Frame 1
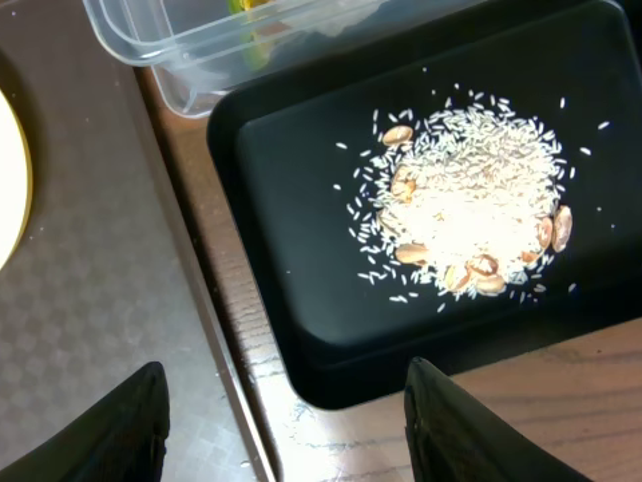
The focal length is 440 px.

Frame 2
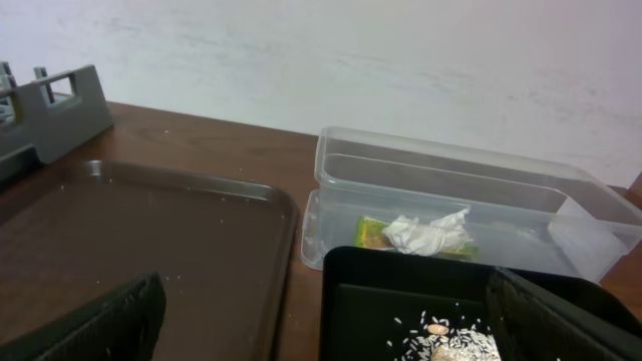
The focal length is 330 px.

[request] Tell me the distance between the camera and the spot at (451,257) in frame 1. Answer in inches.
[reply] The depth of the spot at (451,257) in frame 1 is 11.1 in.
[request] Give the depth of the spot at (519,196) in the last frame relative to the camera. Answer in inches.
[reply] The spot at (519,196) in the last frame has a depth from the camera of 16.1 in.
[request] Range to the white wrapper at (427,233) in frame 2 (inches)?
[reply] The white wrapper at (427,233) in frame 2 has a depth from the camera of 12.2 in.
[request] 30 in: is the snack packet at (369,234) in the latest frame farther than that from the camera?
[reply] no
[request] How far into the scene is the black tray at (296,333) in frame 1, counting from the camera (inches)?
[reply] The depth of the black tray at (296,333) in frame 1 is 11.1 in.
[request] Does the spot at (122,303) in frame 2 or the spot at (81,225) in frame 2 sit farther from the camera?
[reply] Of the spot at (122,303) in frame 2 and the spot at (81,225) in frame 2, the one with the larger depth is the spot at (81,225) in frame 2.
